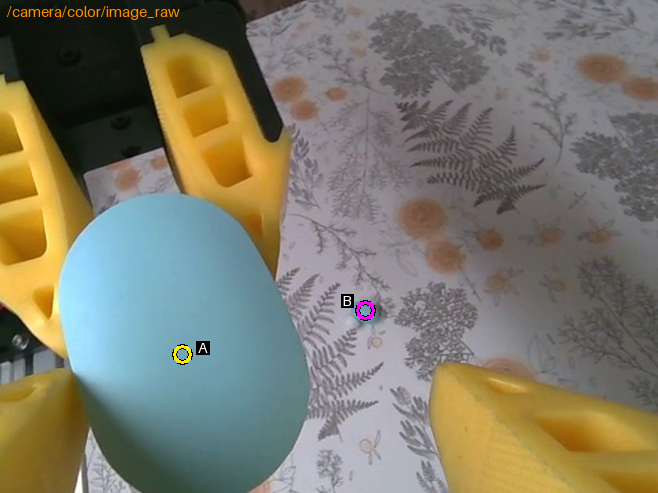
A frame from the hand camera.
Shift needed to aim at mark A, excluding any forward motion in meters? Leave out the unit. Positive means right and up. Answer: -0.014, 0.011
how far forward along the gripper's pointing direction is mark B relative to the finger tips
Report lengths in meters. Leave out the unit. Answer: 0.239
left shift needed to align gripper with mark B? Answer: no
